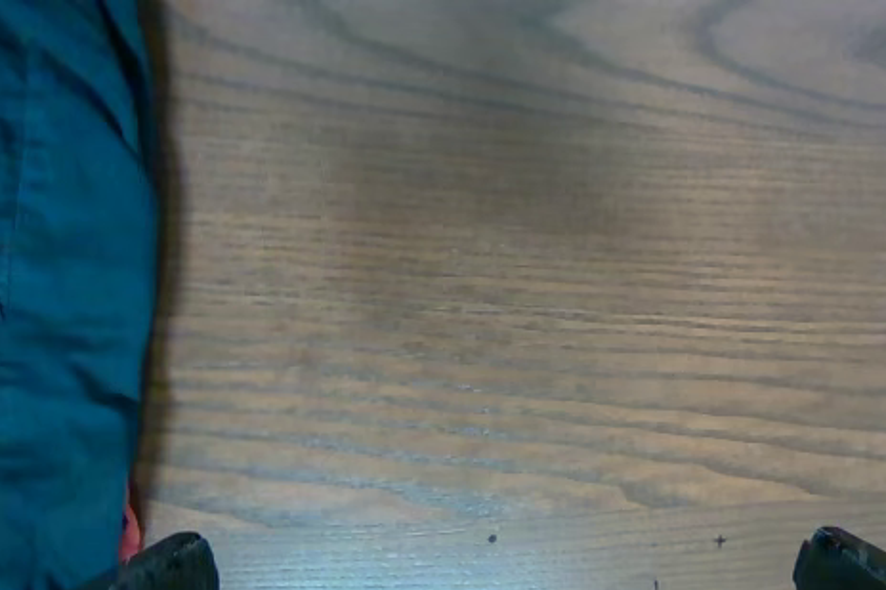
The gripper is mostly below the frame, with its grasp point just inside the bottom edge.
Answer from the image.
(1) How far must the end effector travel sideways and vertically to aim directly at the navy garment at 21,121 (cm)? Just the number. Positive means right and up.
Solution: (-18.3, 4.6)
(2) if the hand moves 27 centimetres straight ahead, does it still fall short of the navy garment at 21,121
Return a boolean.
Solution: False
